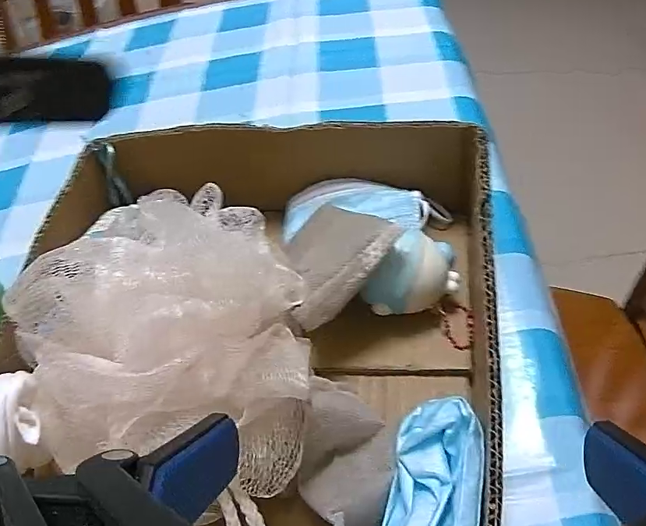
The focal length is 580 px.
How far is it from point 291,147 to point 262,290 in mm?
144

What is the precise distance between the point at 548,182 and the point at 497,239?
3.686 feet

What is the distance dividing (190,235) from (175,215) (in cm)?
2.7

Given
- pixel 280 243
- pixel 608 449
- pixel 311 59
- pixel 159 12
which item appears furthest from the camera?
pixel 159 12

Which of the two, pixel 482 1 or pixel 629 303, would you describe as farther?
pixel 482 1

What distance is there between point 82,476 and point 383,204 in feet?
0.817

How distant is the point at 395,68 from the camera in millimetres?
483

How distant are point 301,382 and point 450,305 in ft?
0.390

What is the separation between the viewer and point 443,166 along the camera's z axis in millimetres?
333

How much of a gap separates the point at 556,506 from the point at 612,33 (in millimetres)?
2034

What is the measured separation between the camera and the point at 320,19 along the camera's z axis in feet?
1.824

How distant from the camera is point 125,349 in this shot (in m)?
0.197

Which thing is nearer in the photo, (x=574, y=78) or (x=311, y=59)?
(x=311, y=59)

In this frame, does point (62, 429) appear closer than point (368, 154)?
Yes

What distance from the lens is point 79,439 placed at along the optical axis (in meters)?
0.220

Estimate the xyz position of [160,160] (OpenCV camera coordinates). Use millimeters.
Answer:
(-103, -64, 352)

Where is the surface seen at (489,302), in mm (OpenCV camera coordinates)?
(73, 17, 247)

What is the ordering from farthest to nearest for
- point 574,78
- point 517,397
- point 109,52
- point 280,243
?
point 574,78 → point 109,52 → point 280,243 → point 517,397

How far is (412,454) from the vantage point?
0.224 meters

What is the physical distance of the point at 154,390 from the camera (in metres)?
0.195

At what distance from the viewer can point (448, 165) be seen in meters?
0.331

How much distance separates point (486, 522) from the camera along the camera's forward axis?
0.188 m

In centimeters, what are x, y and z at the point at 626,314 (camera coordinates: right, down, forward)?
(39.5, 6.5, 68.3)
